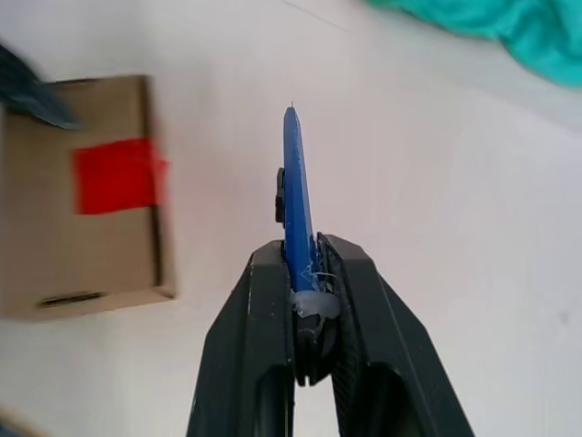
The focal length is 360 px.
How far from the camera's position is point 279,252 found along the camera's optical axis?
8.3 centimetres

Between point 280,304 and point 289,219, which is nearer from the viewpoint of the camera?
point 280,304

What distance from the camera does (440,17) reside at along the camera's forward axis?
1.117 ft

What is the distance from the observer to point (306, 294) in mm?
71

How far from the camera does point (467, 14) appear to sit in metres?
0.340

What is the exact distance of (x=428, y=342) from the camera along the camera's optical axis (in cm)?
6.2

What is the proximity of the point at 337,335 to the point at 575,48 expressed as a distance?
0.418 meters

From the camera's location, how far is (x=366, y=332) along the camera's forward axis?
60mm

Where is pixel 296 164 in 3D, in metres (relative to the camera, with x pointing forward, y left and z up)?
(0.107, -0.002, 0.016)

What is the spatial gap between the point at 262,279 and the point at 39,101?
0.647 ft

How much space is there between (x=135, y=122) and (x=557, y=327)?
0.344m

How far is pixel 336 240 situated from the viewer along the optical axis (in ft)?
0.291

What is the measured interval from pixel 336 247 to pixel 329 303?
16mm

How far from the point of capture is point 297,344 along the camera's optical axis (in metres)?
0.067

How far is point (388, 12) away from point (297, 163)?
33.3cm

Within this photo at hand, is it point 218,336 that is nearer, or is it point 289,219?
point 218,336

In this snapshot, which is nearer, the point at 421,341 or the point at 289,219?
the point at 421,341

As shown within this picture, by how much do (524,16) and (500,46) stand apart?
0.030m

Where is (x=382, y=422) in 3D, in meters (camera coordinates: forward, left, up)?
(0.060, -0.015, -0.034)

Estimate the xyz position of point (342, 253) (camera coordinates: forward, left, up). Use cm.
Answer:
(8.0, -1.1, -0.8)

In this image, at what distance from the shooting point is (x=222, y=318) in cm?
6.5
